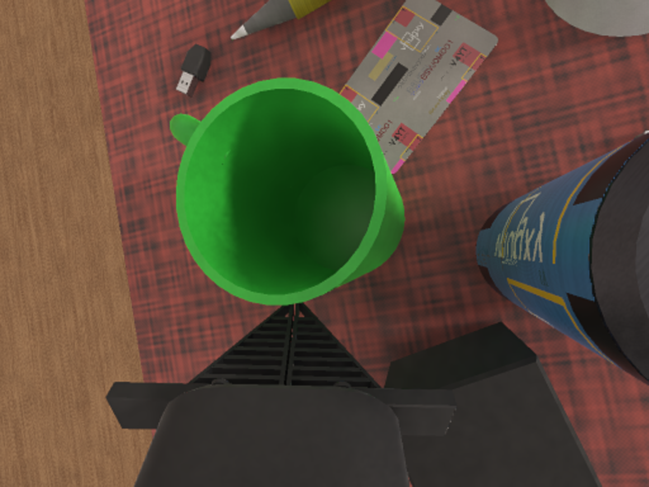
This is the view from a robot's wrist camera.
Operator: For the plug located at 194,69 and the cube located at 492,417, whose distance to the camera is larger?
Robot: plug
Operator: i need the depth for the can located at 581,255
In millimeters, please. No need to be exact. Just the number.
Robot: 61
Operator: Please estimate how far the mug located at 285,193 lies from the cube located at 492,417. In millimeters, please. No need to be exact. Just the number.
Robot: 133
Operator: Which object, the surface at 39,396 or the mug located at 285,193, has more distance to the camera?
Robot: surface at 39,396
